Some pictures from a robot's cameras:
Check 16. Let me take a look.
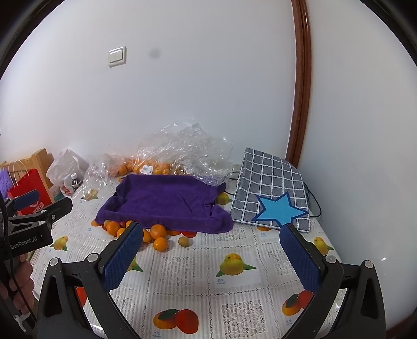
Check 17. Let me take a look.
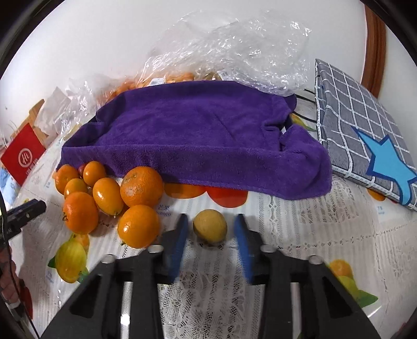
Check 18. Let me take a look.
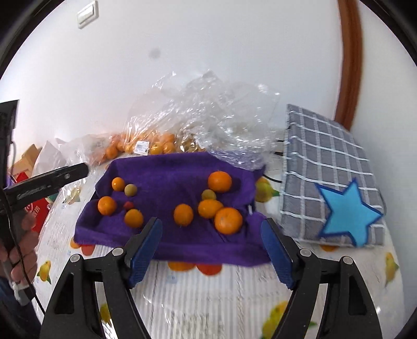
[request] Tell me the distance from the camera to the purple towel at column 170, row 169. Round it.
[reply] Depth: 14 inches.
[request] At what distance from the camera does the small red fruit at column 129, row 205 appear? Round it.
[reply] It's roughly 11 inches from the lens.
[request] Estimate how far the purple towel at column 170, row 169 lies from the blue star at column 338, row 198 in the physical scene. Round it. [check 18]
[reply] Somewhere around 14 inches.
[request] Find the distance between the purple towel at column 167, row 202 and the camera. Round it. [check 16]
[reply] Around 19 inches.
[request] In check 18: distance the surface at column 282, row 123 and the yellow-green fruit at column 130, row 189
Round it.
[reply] approx 19 inches
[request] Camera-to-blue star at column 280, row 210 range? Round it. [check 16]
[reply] I'd say 17 inches.
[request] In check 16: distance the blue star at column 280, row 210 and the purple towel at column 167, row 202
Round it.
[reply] Roughly 14 inches in a straight line.
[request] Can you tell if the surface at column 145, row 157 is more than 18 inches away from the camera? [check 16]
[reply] yes
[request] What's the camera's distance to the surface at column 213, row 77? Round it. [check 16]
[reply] Looks like 22 inches.
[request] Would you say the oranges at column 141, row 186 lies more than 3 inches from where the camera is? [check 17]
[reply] yes
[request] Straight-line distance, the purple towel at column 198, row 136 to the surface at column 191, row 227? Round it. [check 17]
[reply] ~5 inches
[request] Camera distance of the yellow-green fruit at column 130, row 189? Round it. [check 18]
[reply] 12 inches or so.
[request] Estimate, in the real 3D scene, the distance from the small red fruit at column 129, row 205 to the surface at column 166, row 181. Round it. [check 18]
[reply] They're about 4 inches apart.
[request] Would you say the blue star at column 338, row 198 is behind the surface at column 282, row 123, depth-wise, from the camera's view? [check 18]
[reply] no
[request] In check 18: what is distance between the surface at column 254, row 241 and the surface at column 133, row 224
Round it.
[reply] About 8 inches.
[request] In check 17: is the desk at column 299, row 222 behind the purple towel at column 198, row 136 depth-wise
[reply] no
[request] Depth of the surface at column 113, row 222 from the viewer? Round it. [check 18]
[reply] Approximately 11 inches.
